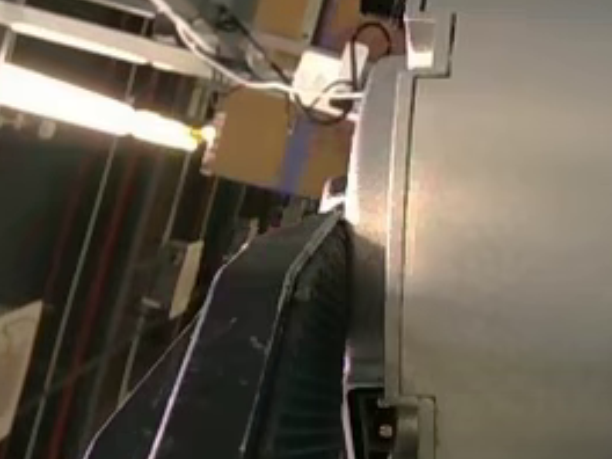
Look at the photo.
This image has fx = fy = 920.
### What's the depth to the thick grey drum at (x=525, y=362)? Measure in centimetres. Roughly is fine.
9

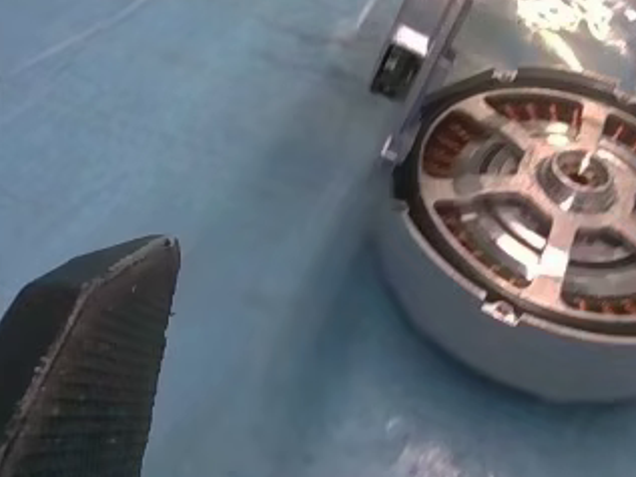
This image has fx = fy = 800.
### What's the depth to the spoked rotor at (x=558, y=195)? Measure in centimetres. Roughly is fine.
19

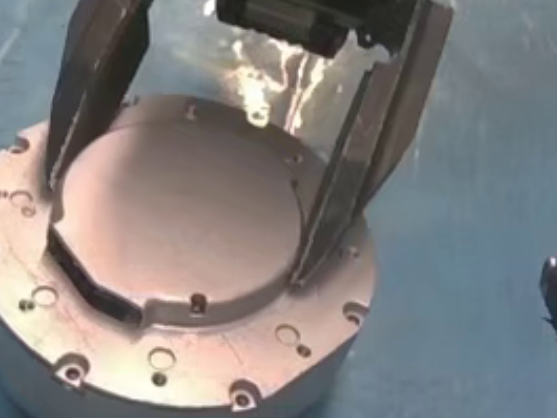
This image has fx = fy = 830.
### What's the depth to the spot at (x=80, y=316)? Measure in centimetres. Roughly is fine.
17

